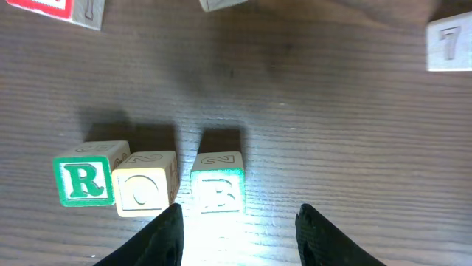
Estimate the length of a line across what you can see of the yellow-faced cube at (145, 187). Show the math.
Actual span ~ 3.8 cm
Edges: (144, 152), (147, 216)
Span in the image = sqrt((147 - 144)**2 + (216 - 152)**2) = 64 px
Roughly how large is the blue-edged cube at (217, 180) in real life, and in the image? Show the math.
Actual span ~ 3.7 cm
Edges: (217, 152), (218, 212)
Span in the image = sqrt((218 - 217)**2 + (212 - 152)**2) = 60 px
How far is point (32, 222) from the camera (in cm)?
16.6
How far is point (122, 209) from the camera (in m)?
0.133
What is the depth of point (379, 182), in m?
0.172
